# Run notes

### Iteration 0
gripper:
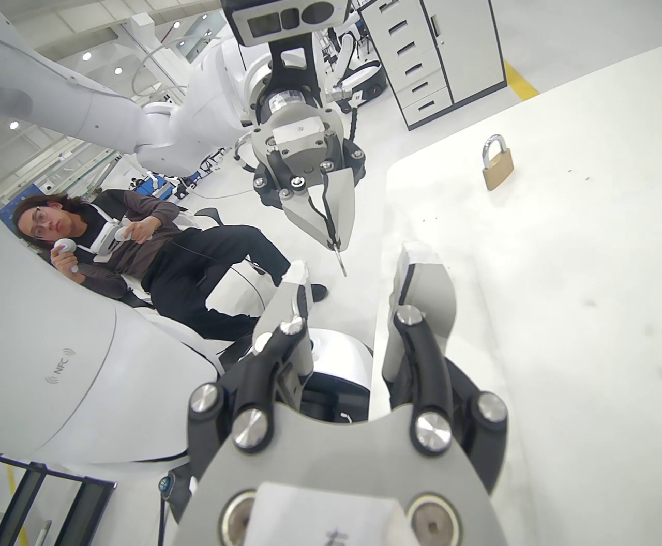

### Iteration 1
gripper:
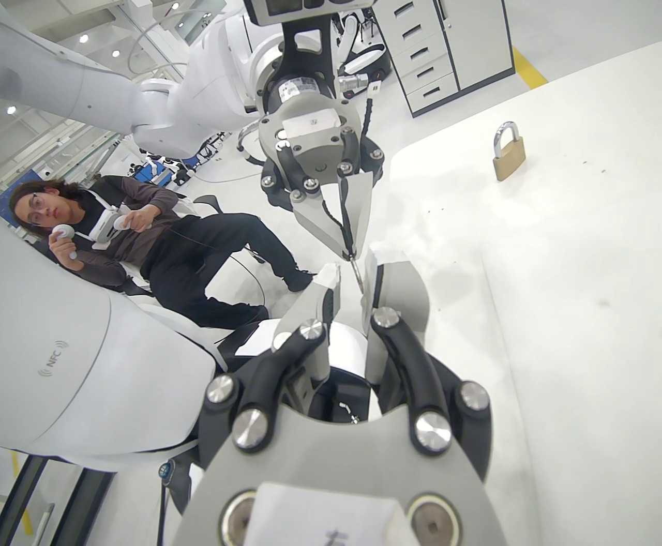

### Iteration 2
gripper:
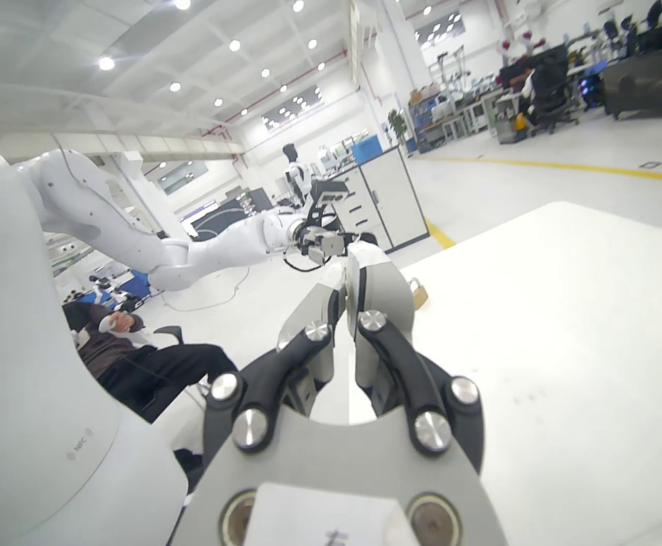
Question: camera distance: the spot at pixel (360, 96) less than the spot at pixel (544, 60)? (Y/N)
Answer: N

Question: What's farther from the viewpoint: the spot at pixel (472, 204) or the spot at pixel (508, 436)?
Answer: The spot at pixel (472, 204)

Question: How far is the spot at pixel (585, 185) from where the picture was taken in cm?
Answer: 179 cm

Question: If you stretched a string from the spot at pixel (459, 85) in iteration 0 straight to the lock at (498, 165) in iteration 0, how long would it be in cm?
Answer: 185 cm

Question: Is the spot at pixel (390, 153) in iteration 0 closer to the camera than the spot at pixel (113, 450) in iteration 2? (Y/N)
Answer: N

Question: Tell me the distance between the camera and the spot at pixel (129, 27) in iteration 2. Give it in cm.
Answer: 254 cm

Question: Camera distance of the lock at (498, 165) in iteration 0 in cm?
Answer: 31 cm

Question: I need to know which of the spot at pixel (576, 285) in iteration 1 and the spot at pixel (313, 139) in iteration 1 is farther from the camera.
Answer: The spot at pixel (576, 285) in iteration 1

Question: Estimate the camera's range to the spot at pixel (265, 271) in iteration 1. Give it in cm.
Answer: 188 cm

